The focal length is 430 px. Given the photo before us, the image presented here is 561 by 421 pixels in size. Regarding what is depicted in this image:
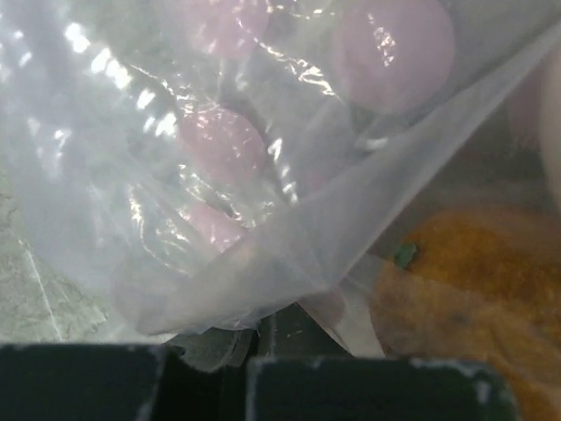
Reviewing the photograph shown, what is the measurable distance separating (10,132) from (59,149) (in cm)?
1.9

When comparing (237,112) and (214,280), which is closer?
(237,112)

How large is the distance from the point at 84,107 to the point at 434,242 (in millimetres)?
122

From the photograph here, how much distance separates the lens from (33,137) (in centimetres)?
15.8

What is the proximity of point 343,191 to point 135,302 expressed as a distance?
115 millimetres

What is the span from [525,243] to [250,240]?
8.5cm

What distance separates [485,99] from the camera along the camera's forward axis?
0.10 meters

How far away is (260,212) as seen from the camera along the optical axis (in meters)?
0.14

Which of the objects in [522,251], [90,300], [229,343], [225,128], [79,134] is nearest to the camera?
[229,343]

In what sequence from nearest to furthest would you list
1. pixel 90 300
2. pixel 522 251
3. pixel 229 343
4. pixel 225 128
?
pixel 229 343
pixel 522 251
pixel 225 128
pixel 90 300

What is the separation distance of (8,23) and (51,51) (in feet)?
0.05

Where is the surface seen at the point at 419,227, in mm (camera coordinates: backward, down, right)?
(-125, 5, 41)

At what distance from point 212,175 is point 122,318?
97mm

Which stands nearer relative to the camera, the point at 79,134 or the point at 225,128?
the point at 225,128

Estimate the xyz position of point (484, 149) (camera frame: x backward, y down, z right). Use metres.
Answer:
(-0.108, -0.016, 0.052)

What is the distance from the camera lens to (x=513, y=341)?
0.10m

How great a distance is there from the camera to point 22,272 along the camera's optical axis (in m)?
0.20

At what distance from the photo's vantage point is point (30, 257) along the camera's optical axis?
193mm

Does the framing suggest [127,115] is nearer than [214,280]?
Yes

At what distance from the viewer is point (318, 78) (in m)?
0.11

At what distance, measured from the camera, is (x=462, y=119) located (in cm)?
10.4

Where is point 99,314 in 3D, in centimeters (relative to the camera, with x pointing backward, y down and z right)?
(-19.9, 4.9, -8.5)

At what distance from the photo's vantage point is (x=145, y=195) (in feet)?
0.52
